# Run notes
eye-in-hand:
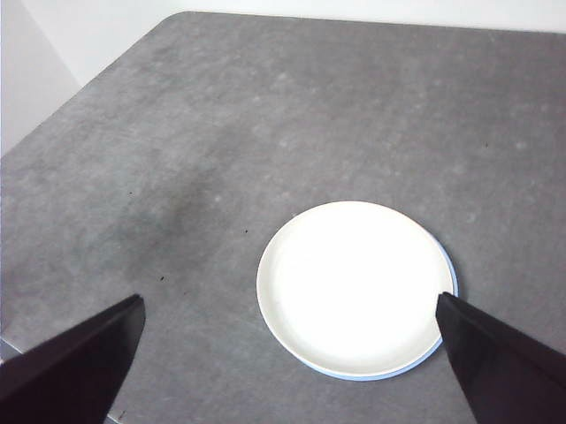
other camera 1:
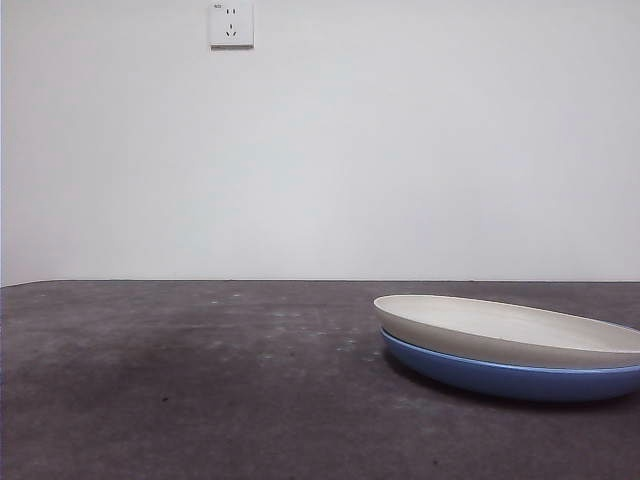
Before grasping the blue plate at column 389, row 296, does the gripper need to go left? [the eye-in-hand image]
nope
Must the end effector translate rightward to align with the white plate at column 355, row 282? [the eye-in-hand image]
yep
